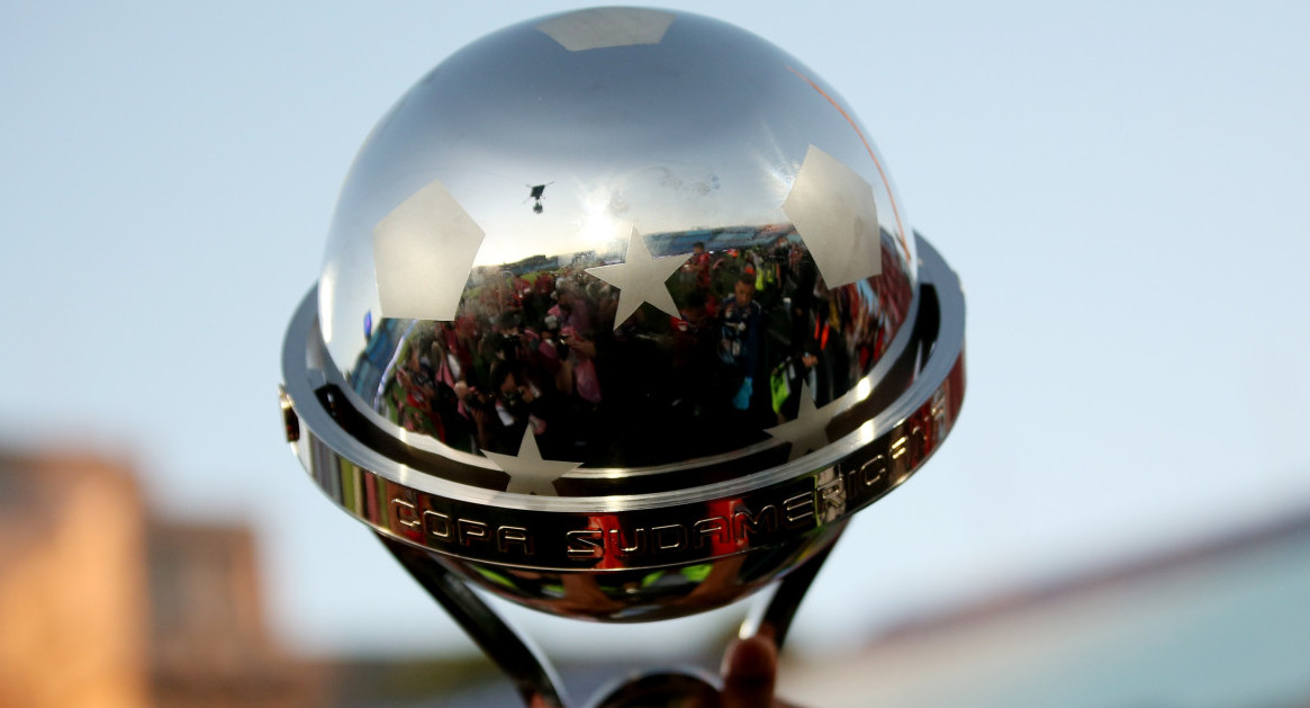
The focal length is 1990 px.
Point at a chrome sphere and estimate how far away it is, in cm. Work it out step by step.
Pixel: (619, 317)
Edges: (288, 343), (959, 296)
Apparent size = sqrt((959 - 288)^2 + (343 - 296)^2) = 673 px
Real size ≈ 24.5 cm
Distance = focal length * real size / apparent size = 1990 * 24.5 / 673 = 72.4 cm
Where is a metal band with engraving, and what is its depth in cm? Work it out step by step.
Pixel: (640, 516)
Edges: (331, 494), (949, 431)
Apparent size = sqrt((949 - 331)^2 + (494 - 431)^2) = 621 px
Real size ≈ 22.8 cm
Distance = focal length * real size / apparent size = 1990 * 22.8 / 621 = 73.1 cm
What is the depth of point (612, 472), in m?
0.71
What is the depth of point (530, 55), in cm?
75.9
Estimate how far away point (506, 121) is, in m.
0.73
